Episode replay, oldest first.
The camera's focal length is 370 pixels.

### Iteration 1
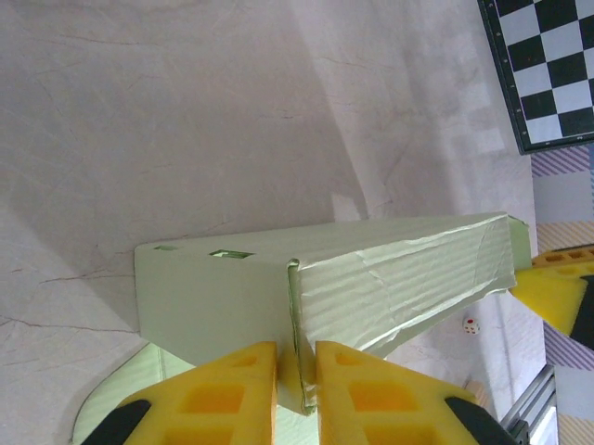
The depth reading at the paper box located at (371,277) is 0.111 meters.

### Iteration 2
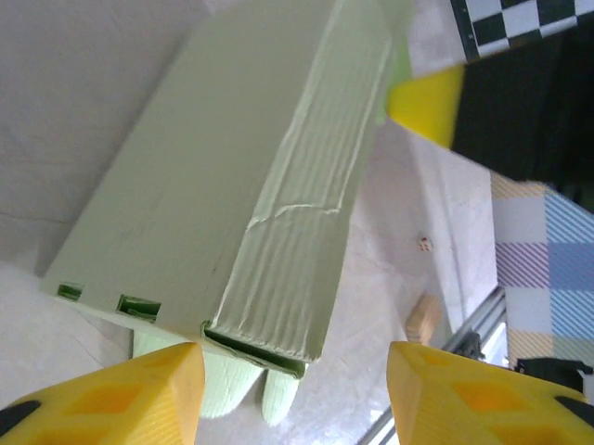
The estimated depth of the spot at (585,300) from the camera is 0.642 meters.
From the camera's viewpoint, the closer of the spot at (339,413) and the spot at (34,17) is the spot at (34,17).
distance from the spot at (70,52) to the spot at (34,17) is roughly 0.016 meters

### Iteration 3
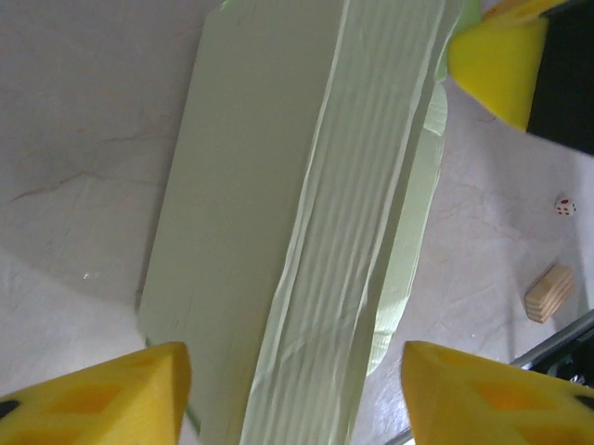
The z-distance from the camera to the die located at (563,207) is 0.351 meters.
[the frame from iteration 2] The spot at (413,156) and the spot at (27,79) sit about 0.363 meters from each other.
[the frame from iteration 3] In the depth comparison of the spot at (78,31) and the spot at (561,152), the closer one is the spot at (78,31).
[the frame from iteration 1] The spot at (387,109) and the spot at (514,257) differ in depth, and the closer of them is the spot at (514,257).
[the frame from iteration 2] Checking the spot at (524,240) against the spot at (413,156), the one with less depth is the spot at (413,156).
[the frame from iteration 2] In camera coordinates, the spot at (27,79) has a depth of 0.142 meters.
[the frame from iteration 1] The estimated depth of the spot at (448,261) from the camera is 0.144 meters.
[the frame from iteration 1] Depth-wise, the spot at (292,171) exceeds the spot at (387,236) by 0.091 meters.
